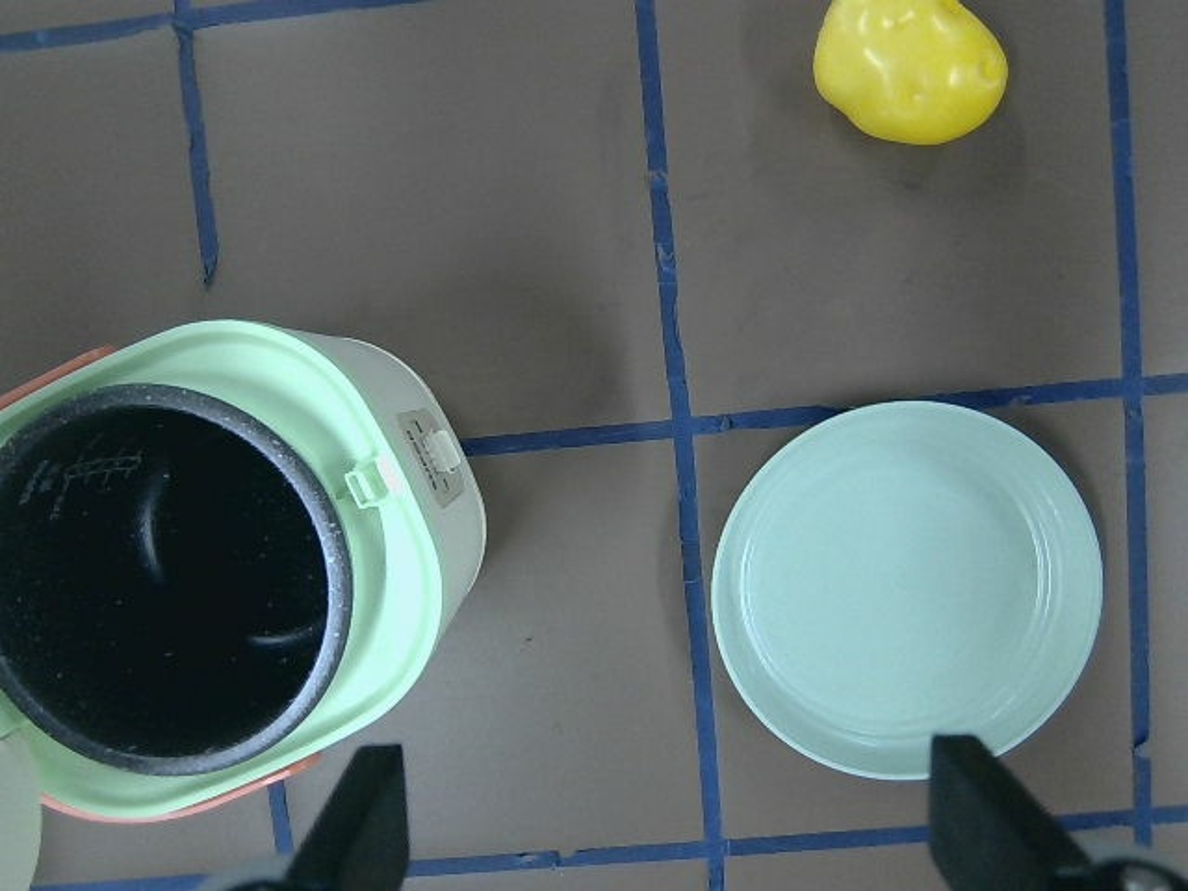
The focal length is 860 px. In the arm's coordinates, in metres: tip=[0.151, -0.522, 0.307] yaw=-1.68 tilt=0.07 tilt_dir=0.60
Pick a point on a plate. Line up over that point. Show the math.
Plate: at (910, 561)
Where the gripper would land: (649, 529)
Error right in the image ≈ 0.139 m
Error up in the image ≈ -0.017 m
Image right, in the arm's axes = (cos(yaw), sin(yaw)) = (cos(-1.68), sin(-1.68)) = (-0.109, -0.994)
Image up, in the arm's axes = (-sin(yaw), cos(yaw)) = (0.994, -0.109)
Move = error right × image right + error up × image up = 0.139 × (-0.109, -0.994) + (-0.017) × (0.994, -0.109) = (-0.032, -0.136) m
New position = tip + move = (0.151, -0.522) + (-0.032, -0.136) = (0.119, -0.658) m
Distance to move = √((-0.032)² + (-0.136)²) = 0.140 m
Lined up to begin with (within 0.02 m)? 0.140 ≥ 0.02, so no
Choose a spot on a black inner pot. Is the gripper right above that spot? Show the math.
Black inner pot: at (175, 565)
Where the gripper would land: (649, 529)
Error right in the image ≈ -0.225 m
Error up in the image ≈ -0.006 m
Image right, in the arm's axes = (cos(yaw), sin(yaw)) = (cos(-1.68), sin(-1.68)) = (-0.109, -0.994)
Image up, in the arm's axes = (-sin(yaw), cos(yaw)) = (0.994, -0.109)
Move = error right × image right + error up × image up = -0.225 × (-0.109, -0.994) + (-0.006) × (0.994, -0.109) = (0.019, 0.224) m
New position = tip + move = (0.151, -0.522) + (0.019, 0.224) = (0.170, -0.298) m
Distance to move = √(0.019² + 0.224²) = 0.225 m
Lined up (within 0.02 m)? 0.225 ≥ 0.02, so no
